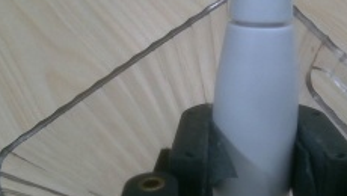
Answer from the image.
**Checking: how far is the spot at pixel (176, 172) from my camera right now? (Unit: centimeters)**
7.2 centimeters

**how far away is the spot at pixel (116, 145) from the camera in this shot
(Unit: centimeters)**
20.2 centimeters

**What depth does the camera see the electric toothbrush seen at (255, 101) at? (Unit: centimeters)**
7.9 centimeters

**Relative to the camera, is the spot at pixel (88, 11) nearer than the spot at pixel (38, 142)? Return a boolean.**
false

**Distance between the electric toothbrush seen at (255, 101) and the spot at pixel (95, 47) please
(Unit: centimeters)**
17.7 centimeters

